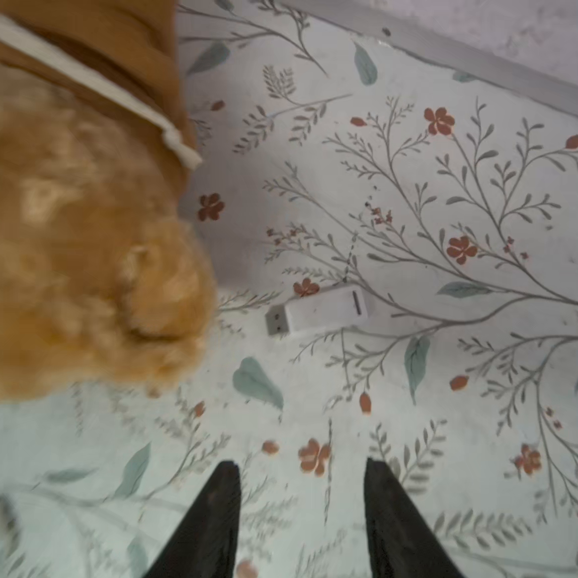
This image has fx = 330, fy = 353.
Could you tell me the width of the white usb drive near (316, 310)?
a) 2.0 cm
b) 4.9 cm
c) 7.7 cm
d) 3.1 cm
a)
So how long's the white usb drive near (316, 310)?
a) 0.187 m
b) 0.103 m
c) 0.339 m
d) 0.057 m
d)
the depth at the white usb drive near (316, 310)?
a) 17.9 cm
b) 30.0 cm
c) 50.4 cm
a)
